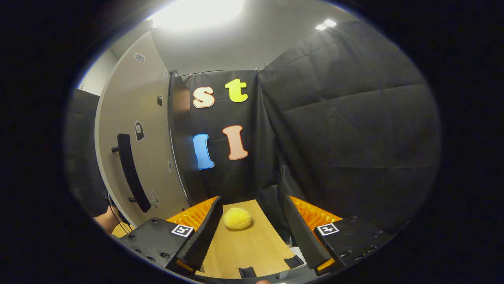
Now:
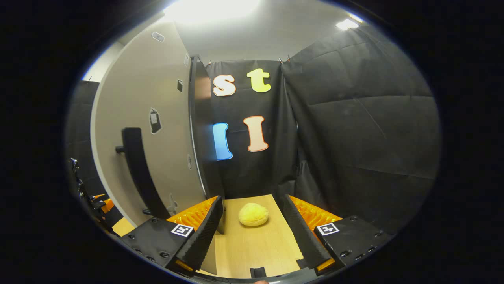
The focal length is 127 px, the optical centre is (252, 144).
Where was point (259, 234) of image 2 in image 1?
[244, 237]
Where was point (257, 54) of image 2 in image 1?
[236, 64]
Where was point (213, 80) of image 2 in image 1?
[193, 92]
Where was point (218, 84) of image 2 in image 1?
[198, 96]
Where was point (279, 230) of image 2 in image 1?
[264, 232]
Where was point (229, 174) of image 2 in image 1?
[213, 183]
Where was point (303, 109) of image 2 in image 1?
[278, 115]
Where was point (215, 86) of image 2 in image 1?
[195, 98]
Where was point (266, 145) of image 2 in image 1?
[246, 153]
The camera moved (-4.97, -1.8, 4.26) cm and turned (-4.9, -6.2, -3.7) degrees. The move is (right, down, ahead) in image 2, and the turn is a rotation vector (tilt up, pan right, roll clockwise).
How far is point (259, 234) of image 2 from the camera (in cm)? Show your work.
Match in image 1: (244, 237)
Lens distortion: too large to triangulate
Estimated depth ≈ 44.6 cm
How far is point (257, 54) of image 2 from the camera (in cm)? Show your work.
Match in image 1: (236, 64)
Lens distortion: too large to triangulate
Estimated depth ≈ 97.3 cm
